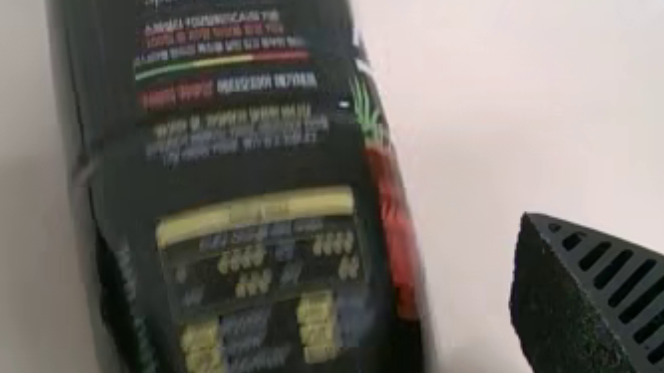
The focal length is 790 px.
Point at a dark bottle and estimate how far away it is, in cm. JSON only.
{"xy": [252, 266], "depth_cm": 13.2}
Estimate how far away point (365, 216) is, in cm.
13.9
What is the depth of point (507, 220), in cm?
23.5
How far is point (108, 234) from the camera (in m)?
0.138
